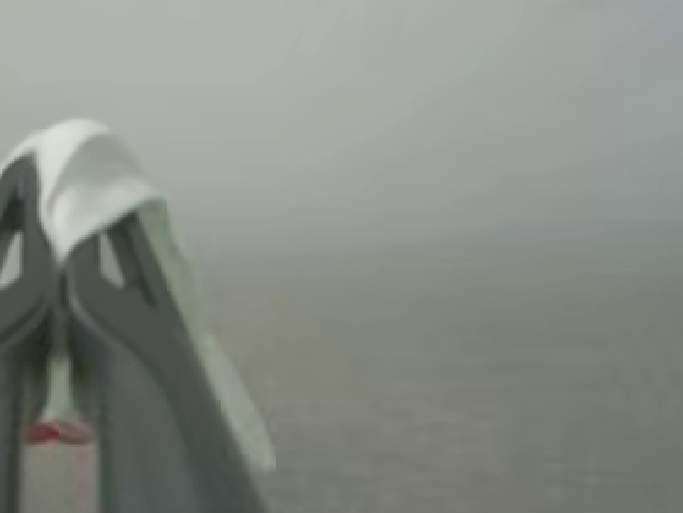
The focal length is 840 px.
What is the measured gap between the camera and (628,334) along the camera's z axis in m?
0.44

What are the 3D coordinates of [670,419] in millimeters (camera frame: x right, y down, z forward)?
(125, 62, 399)

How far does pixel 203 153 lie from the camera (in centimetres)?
64.0

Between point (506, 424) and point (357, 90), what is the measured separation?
0.28 m

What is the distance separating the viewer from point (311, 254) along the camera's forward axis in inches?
27.58

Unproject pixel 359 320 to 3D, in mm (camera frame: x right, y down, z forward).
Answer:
(7, 32, 463)

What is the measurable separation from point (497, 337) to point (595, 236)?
0.25 m

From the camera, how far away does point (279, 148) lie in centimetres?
63.5

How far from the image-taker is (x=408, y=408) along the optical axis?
0.41 meters

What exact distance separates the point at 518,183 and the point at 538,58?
0.323 feet

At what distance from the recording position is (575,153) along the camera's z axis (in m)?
0.63

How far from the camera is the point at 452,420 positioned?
405mm

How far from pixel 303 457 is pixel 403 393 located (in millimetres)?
57

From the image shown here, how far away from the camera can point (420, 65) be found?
0.59 meters

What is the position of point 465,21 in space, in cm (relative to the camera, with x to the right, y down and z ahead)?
(7.8, -15.1, 56.5)

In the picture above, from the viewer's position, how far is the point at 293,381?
0.43 meters

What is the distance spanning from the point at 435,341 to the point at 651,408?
91 mm

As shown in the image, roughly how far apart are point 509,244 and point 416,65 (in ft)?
0.54
